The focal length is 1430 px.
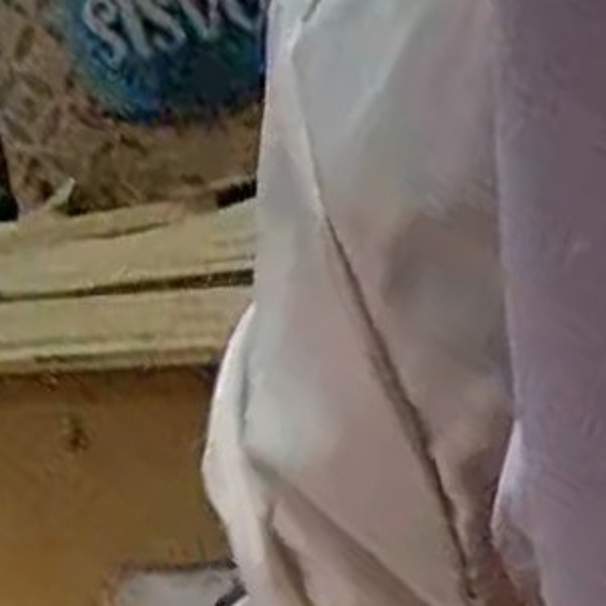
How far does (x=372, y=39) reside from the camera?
24.0 centimetres

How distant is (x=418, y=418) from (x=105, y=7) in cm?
49.8

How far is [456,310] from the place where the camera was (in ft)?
0.786

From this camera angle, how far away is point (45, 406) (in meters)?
0.699

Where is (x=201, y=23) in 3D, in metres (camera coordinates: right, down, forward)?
(-0.049, -0.135, 0.703)

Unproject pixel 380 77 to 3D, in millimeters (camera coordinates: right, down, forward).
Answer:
(13, -37, 238)

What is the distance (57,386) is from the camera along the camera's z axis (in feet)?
2.308

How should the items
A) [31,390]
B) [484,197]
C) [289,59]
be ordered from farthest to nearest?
[31,390], [289,59], [484,197]

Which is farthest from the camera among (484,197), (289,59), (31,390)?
(31,390)

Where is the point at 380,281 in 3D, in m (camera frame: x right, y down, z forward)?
(0.013, -0.004, 0.245)

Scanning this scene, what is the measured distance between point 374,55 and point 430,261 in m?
0.036

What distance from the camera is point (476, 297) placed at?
0.776 ft

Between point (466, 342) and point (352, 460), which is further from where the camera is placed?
point (352, 460)

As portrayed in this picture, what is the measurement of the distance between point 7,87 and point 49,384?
155 mm

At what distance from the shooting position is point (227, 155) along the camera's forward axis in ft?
2.396

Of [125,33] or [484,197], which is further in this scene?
[125,33]

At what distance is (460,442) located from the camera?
252 millimetres

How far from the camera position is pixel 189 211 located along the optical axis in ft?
2.422

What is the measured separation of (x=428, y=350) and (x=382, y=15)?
0.187 feet

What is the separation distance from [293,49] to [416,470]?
79 mm

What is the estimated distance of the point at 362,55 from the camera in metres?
0.241

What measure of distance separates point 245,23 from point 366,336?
0.473 metres

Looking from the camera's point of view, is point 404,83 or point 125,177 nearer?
point 404,83
